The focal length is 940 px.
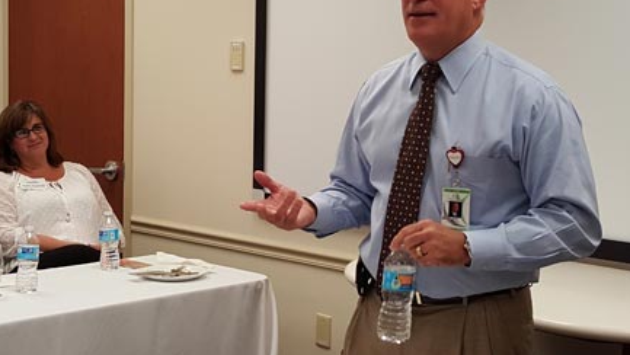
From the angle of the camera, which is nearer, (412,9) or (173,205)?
(412,9)

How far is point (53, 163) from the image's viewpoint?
4.07m

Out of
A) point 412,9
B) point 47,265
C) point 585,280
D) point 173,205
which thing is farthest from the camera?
point 173,205

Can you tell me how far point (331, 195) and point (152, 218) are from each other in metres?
2.57

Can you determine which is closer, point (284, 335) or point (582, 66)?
point (582, 66)

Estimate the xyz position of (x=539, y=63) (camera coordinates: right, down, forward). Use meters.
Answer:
(0.77, -0.39, 3.19)

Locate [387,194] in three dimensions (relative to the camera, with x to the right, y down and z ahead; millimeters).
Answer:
(167, 38, 2146)

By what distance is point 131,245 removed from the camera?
15.8 feet

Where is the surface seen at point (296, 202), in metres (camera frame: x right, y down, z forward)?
(-0.04, 0.06, 2.09)

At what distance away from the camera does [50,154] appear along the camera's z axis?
405 cm

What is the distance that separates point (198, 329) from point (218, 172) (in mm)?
1325

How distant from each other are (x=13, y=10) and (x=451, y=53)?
12.6 feet

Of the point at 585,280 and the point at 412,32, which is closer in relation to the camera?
the point at 412,32

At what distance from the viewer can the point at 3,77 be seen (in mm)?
5420

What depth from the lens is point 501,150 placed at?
2003 millimetres

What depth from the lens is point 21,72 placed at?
529cm

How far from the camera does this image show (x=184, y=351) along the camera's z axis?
3105mm

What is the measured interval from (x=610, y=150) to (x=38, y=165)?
2.35m

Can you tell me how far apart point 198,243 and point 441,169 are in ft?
8.45

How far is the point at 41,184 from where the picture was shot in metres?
3.95

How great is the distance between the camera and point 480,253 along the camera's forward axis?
6.10ft

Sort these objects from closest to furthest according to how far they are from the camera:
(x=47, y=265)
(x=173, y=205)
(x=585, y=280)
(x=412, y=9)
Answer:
1. (x=412, y=9)
2. (x=585, y=280)
3. (x=47, y=265)
4. (x=173, y=205)

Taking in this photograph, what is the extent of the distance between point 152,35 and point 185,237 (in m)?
1.01
